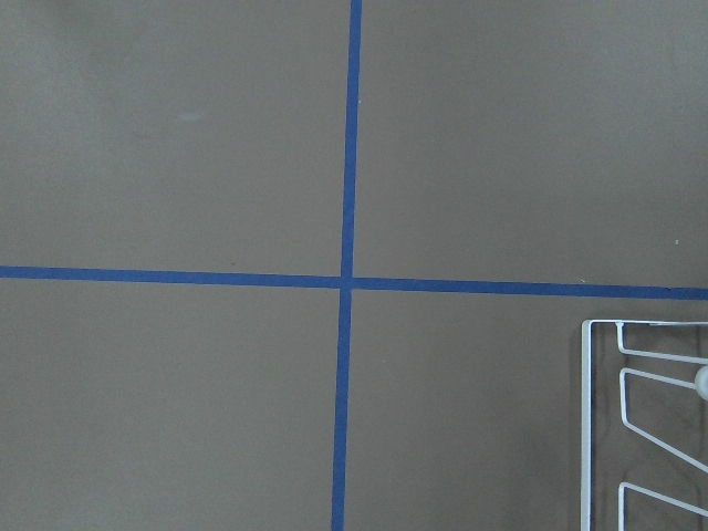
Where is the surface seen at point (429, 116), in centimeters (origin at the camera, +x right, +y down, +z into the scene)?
(6.6, -13.2, 44.9)

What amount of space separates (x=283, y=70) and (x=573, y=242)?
0.961 ft

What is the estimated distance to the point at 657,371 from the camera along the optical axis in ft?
1.369

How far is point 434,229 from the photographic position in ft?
1.436

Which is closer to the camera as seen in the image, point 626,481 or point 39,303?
point 626,481

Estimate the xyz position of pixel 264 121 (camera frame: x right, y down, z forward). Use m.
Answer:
(-0.078, -0.129, 0.452)

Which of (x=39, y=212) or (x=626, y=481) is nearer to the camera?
(x=626, y=481)

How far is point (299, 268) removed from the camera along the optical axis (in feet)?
1.434

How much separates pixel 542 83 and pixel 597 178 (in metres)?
0.096

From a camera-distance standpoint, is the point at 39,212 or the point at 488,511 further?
the point at 39,212

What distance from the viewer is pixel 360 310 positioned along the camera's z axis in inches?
17.01

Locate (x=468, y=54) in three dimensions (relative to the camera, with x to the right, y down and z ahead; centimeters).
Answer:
(10.1, -18.8, 45.4)

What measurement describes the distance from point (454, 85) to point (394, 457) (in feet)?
1.053

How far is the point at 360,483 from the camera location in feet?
1.367

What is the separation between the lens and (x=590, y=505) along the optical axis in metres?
0.406

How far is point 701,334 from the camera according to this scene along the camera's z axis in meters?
0.420

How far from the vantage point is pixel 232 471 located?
421 millimetres

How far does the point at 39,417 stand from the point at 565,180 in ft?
1.601

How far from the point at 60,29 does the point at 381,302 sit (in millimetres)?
384

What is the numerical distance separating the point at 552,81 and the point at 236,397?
38.5 centimetres

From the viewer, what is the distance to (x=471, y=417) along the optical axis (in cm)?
41.9
